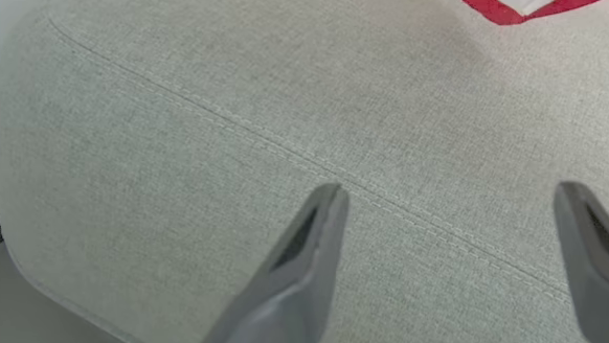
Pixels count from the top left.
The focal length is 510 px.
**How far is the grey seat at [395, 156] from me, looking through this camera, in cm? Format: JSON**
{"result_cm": 29.7}

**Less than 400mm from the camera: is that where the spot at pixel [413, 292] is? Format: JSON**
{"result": true}

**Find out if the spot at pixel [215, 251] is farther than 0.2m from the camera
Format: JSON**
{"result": true}

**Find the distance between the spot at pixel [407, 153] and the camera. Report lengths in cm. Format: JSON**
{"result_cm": 29.8}

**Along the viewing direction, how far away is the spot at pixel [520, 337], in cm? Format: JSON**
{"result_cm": 26.3}

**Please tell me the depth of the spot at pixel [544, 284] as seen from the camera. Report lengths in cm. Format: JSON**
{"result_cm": 26.1}

